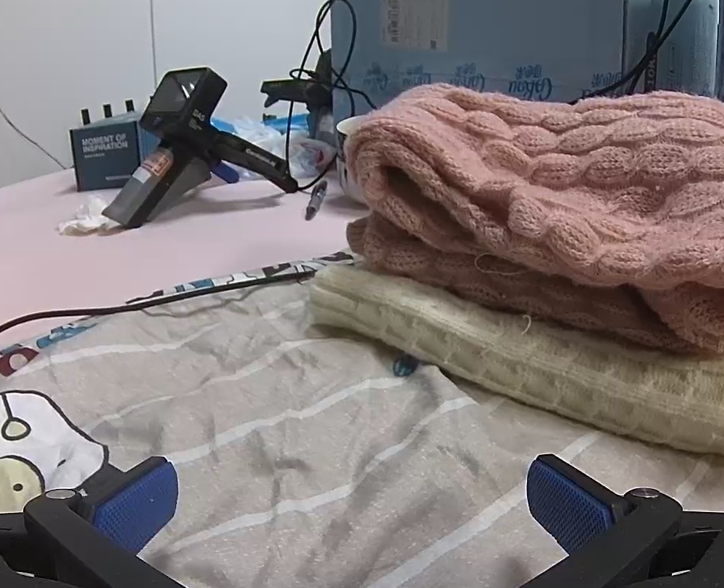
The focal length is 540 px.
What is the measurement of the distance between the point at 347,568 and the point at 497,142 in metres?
0.211

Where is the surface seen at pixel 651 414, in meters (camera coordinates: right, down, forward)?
(0.119, 0.047, 0.195)

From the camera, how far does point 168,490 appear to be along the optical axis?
0.376 ft

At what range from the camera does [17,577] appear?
0.191 ft

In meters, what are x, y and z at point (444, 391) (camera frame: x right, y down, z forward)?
(0.035, 0.042, 0.226)

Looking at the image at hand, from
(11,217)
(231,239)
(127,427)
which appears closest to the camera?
(127,427)

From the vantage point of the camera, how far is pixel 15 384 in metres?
0.225

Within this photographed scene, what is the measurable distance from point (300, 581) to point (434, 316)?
5.34 inches

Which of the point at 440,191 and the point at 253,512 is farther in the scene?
the point at 440,191

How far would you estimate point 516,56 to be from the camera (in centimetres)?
42.8

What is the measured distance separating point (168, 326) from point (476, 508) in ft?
0.634

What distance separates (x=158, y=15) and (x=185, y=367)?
5.922 ft

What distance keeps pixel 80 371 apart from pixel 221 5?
74.58 inches

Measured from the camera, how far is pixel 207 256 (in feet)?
1.364

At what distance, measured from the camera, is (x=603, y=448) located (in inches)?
7.80

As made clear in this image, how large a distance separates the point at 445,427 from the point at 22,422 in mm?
186

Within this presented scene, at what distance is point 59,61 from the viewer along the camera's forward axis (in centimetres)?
146.4

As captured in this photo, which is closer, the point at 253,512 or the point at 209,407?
the point at 253,512

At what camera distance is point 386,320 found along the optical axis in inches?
10.15

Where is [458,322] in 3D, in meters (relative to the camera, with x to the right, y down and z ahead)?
(0.043, 0.013, 0.240)

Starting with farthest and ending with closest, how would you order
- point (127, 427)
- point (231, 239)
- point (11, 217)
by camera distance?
point (11, 217) → point (231, 239) → point (127, 427)

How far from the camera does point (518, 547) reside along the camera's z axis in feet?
0.513

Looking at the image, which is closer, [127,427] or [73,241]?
[127,427]
